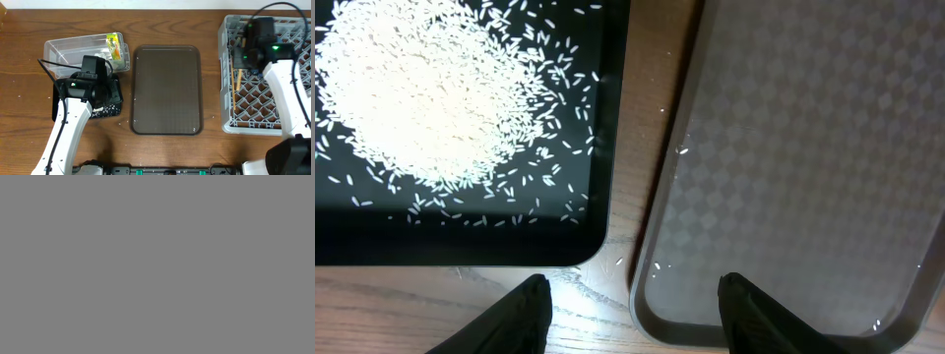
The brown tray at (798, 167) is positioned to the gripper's right.
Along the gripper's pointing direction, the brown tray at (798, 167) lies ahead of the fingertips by 16 centimetres.
